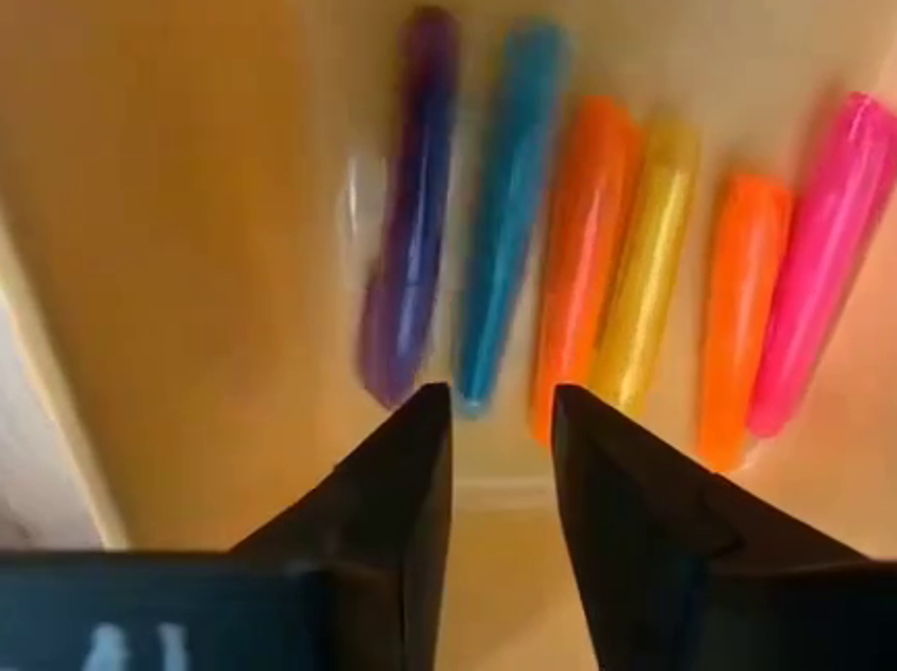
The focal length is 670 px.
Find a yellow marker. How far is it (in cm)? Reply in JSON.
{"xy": [651, 245], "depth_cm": 13.8}
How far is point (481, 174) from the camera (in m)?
0.134
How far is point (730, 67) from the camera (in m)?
0.125
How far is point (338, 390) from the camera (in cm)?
16.0
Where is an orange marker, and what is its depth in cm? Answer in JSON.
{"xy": [748, 228], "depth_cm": 13.7}
